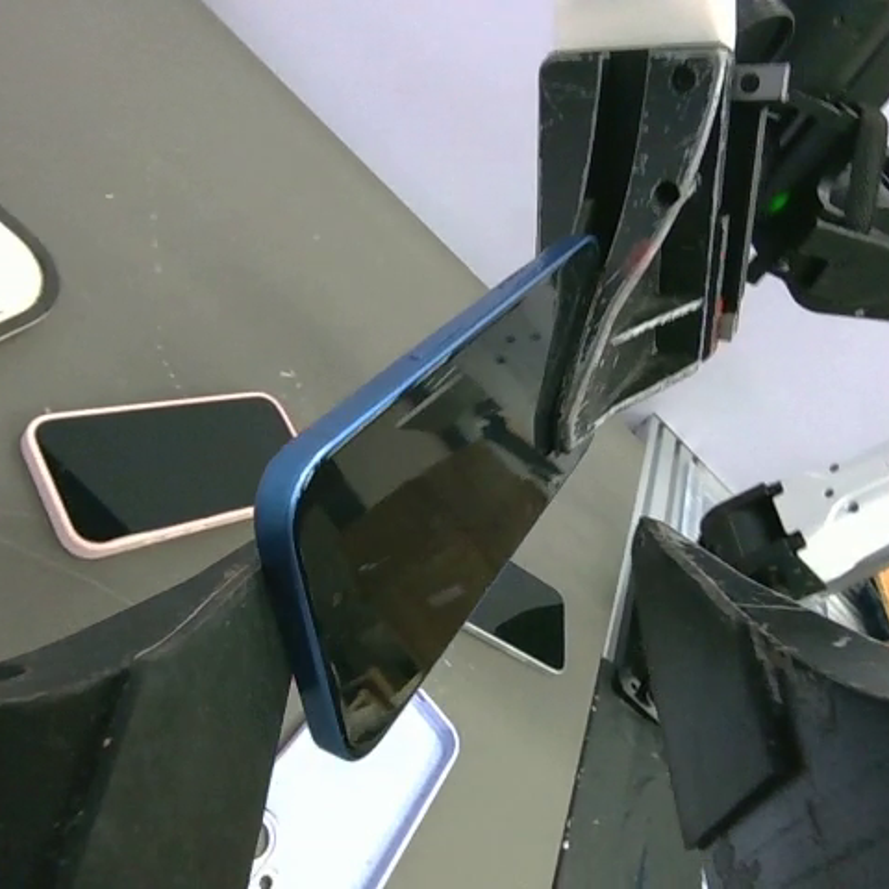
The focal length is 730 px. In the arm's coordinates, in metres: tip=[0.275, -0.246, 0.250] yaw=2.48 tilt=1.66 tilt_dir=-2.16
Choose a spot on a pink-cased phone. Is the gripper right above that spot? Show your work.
Pink-cased phone: at (76, 545)
Spot straight below the gripper: (440, 562)
Error right in the picture ≈ -0.061 m
Error up in the picture ≈ 0.109 m
Picture right, in the arm's axes = (cos(yaw), sin(yaw)) = (cos(2.48), sin(2.48)) = (-0.789, 0.614)
Picture up, in the arm's axes = (-sin(yaw), cos(yaw)) = (-0.614, -0.789)
Move = error right * picture right + error up * picture up = -0.061 * (-0.789, 0.614) + 0.109 * (-0.614, -0.789) = (-0.019, -0.123) m
Goal = tip + move = (0.275, -0.246) + (-0.019, -0.123) = (0.256, -0.369) m
Distance to move = sqrt((-0.019)^2 + (-0.123)^2) = 0.124 m
Lined up (within 0.02 m)? 0.124 >= 0.02, so no
